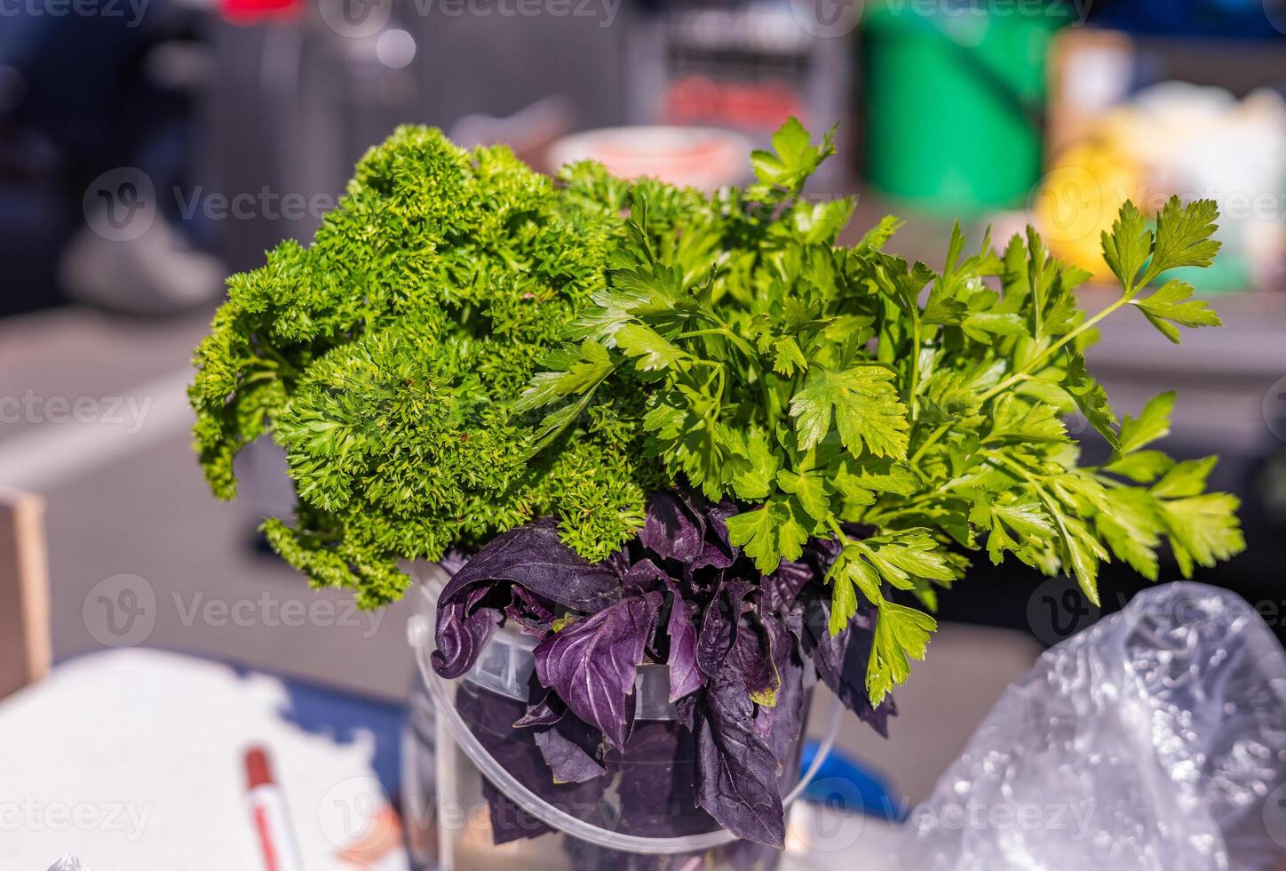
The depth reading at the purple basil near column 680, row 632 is 53 cm.
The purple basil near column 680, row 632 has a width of 17 cm.
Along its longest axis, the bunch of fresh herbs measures 38 cm.
